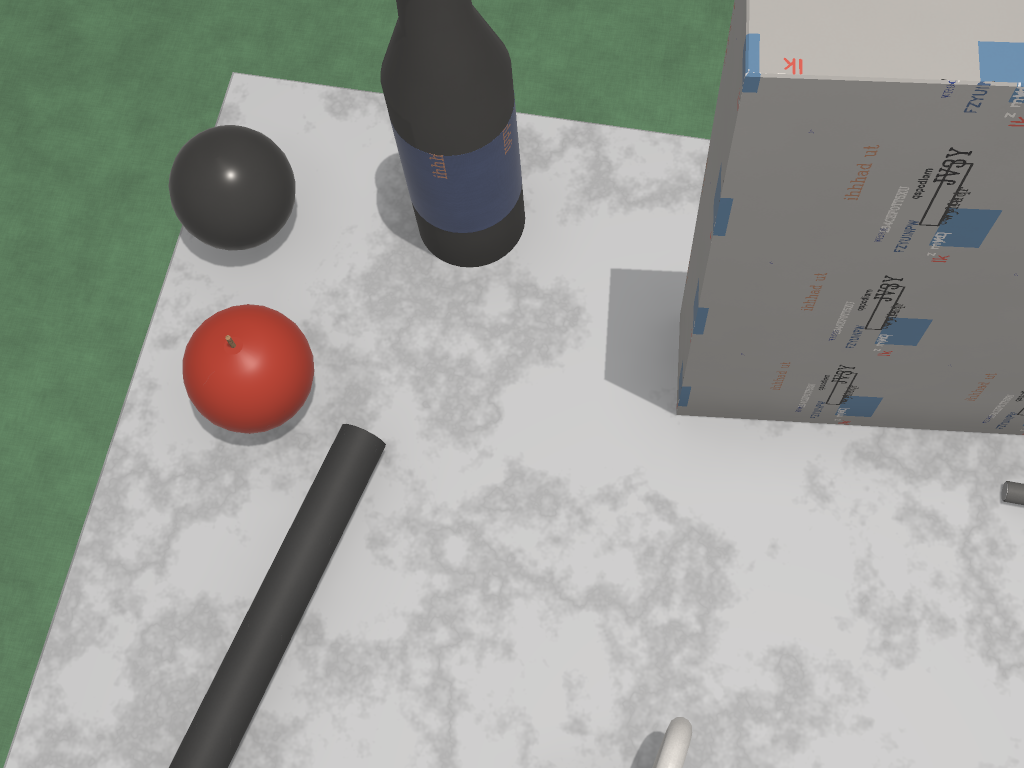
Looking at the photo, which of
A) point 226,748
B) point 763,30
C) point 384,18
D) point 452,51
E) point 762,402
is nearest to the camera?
point 763,30

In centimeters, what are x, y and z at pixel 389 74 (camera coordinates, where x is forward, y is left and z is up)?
(55.1, 5.4, 13.7)

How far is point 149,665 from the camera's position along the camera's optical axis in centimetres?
61.3

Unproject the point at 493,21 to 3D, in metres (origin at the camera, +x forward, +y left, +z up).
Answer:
(1.738, 0.026, 0.506)

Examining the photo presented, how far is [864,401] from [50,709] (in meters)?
0.424

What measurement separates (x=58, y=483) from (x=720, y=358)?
3.816 feet

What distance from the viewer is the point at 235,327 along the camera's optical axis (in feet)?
2.006

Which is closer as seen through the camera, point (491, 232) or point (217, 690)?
point (217, 690)

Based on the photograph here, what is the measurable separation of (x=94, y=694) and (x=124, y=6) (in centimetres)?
140.5

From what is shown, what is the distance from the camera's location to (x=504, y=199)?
0.632m

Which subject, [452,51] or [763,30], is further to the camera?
[452,51]

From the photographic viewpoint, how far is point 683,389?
0.610 meters

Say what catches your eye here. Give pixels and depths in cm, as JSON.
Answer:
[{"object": "ball", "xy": [232, 187], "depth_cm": 63.8}]

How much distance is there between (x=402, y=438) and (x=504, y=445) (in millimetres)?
53

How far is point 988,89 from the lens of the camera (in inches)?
14.37

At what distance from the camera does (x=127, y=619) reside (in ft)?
2.042

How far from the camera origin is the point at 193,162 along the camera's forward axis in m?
0.642

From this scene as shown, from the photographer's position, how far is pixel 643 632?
60.6 centimetres
